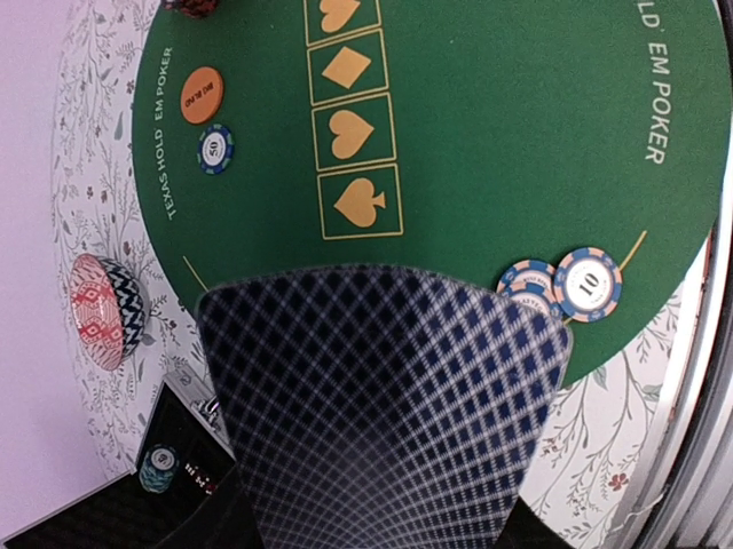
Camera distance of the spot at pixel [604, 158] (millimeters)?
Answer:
177 mm
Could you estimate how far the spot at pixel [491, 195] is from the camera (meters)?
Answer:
0.207 m
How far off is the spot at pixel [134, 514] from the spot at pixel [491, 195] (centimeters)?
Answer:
50.4 cm
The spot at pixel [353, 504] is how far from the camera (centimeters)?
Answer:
6.8 cm
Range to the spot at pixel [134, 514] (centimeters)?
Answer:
35.0 cm
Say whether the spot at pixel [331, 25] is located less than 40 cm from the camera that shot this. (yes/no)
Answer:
yes
